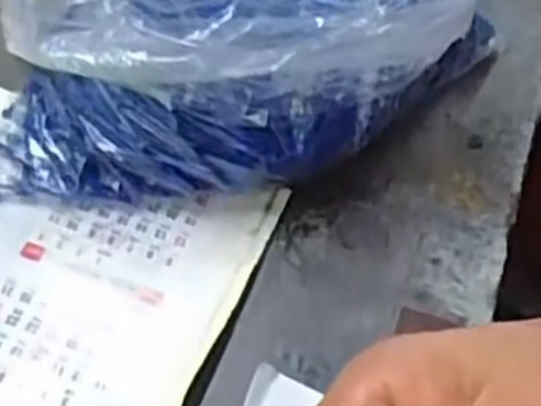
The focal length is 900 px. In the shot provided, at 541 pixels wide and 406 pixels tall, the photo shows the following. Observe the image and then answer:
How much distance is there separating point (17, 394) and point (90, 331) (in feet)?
0.116

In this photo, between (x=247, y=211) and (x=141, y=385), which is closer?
(x=141, y=385)

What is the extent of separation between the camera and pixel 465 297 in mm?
375

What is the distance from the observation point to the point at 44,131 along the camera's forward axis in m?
0.388

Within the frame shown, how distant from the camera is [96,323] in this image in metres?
0.353

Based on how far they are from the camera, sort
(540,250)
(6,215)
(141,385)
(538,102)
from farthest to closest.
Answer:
(540,250) → (538,102) → (6,215) → (141,385)

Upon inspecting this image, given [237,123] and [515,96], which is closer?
[237,123]

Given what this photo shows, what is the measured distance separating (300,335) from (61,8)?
16.3 cm

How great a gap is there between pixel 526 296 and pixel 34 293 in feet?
2.781

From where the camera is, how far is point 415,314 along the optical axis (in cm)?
36.3

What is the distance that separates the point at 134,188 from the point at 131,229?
1.7 centimetres

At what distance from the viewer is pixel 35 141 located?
0.389 meters

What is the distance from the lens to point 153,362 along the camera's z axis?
34.4 cm

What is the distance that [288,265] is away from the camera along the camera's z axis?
379mm

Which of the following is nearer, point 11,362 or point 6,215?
point 11,362

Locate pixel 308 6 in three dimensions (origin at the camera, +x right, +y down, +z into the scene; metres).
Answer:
(0.015, -0.079, 0.359)

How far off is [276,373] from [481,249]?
0.367ft

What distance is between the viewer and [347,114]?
37.8 cm

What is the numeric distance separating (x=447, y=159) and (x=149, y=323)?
6.33 inches

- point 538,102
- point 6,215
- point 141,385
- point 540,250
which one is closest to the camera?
point 141,385

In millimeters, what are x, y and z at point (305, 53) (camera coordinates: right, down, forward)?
(14, -59, 355)

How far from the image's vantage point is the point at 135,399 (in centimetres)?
33.4

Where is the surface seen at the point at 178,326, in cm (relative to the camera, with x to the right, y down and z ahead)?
(-3.6, 4.8, 35.4)
